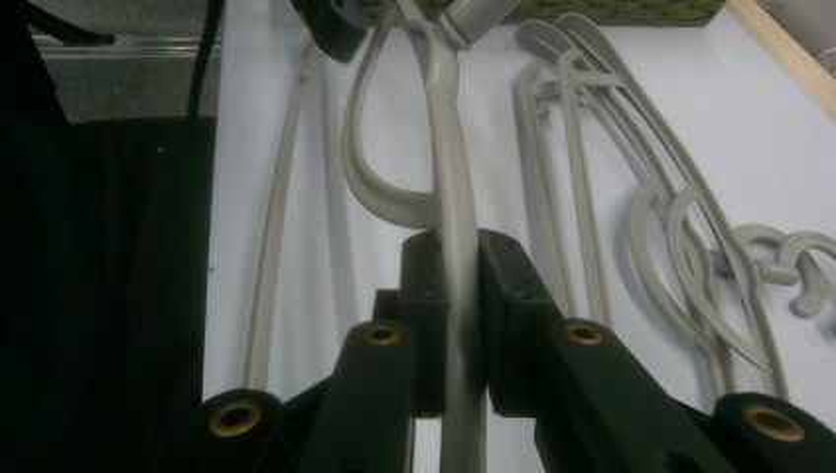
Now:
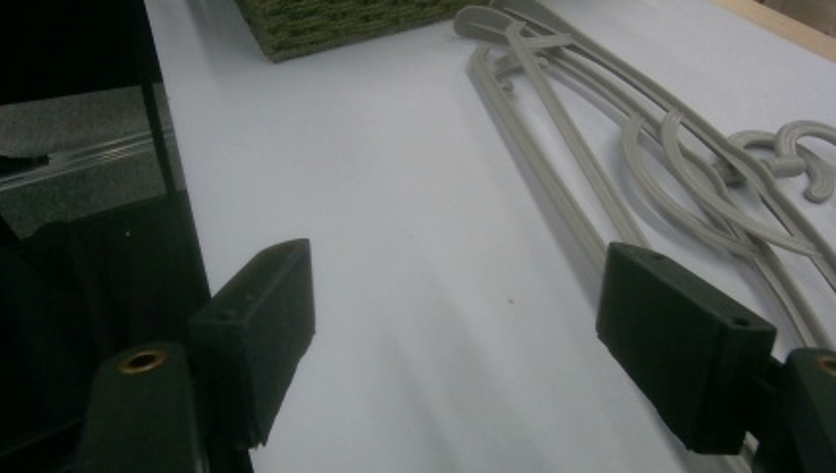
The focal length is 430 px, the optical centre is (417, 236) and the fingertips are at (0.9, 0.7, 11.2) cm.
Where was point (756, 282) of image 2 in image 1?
[705, 376]
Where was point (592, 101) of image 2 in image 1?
[623, 151]
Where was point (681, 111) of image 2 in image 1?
[700, 188]
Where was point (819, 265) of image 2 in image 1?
[766, 381]
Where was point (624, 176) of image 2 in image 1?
[622, 235]
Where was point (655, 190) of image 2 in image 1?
[643, 259]
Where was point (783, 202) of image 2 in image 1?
[758, 308]
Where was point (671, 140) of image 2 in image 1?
[677, 215]
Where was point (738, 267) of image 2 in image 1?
[695, 356]
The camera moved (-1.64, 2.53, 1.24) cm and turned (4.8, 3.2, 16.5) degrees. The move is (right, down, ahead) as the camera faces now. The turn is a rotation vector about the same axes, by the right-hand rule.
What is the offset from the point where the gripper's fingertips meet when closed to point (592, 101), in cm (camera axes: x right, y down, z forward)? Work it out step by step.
Match in image 1: (623, 151)
Lens distortion: small
With the camera's turn undone = (623, 151) rotated by (-4.8, -3.2, -16.5) degrees = (565, 140)
Parallax in y = 140 − 101 = 39 px
Pixels from centre = 140 − 236 = -96 px
Depth = (focal length × move down − pixels from centre × move ahead) / parallax = (430 × 2.53 − (-96) × 1.24) / 39 = (1087.9 − (-119.04)) / 39 = 1206.94 / 39 = 30.9 cm
Right of the camera = (x − centre x) × depth / focal length = (592 − 417) × 30.9 / 430 = 12.6 cm
Down from the camera = (y − centre y) × depth / focal length = (101 − 236) × 30.9 / 430 = -9.7 cm
Offset = (right, down, depth) − fingertips = (12.6, -9.7, 30.9) − (0.9, 0.7, 11.2) = (11.7, -10.4, 19.7) cm
If I closed now, would that point be between the fingertips? no
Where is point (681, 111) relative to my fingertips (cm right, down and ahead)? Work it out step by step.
Match in image 1: (700, 188)
Lens distortion: small
With the camera's turn undone = (700, 188) rotated by (-4.8, -3.2, -16.5) degrees = (645, 153)
Parallax in y = 153 − 111 = 42 px
Pixels from centre = 153 − 236 = -83 px
Depth = (focal length × move down − pixels from centre × move ahead) / parallax = (430 × 2.53 − (-83) × 1.24) / 42 = (1087.9 − (-102.92)) / 42 = 1190.82 / 42 = 28.4 cm
Right of the camera = (x − centre x) × depth / focal length = (681 − 417) × 28.4 / 430 = 17.4 cm
Down from the camera = (y − centre y) × depth / focal length = (111 − 236) × 28.4 / 430 = -8.3 cm
Offset = (right, down, depth) − fingertips = (17.4, -8.3, 28.4) − (0.9, 0.7, 11.2) = (16.5, -9.0, 17.2) cm
If I closed now, would that point be between the fingertips? no
